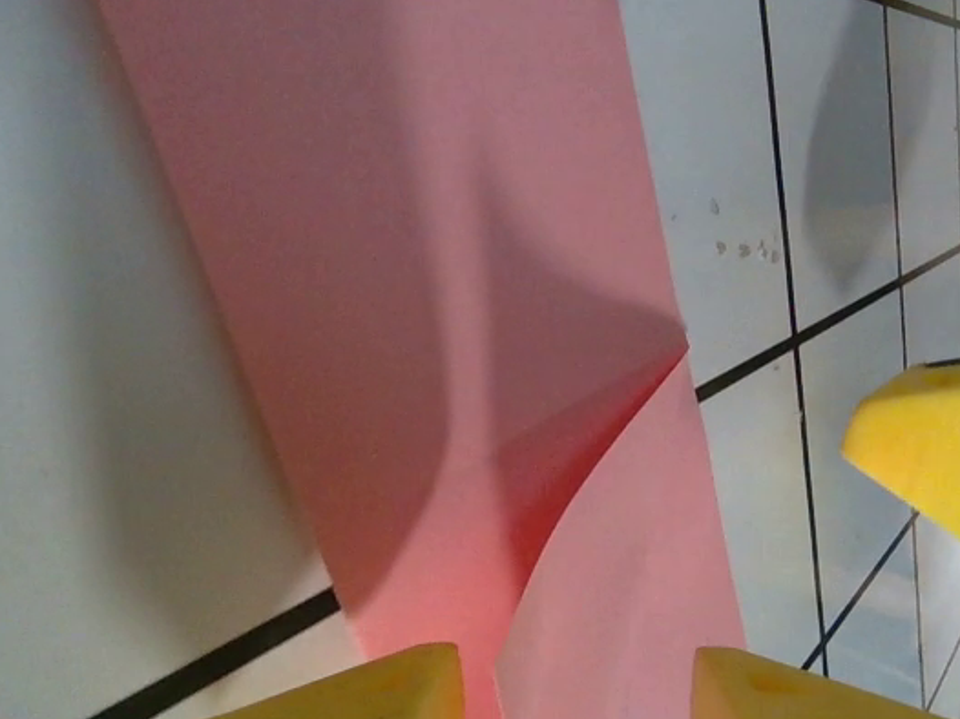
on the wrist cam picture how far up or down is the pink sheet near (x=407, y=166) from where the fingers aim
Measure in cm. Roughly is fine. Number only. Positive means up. 6
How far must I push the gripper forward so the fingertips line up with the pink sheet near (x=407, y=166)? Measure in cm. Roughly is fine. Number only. 4
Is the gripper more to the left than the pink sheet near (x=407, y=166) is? no
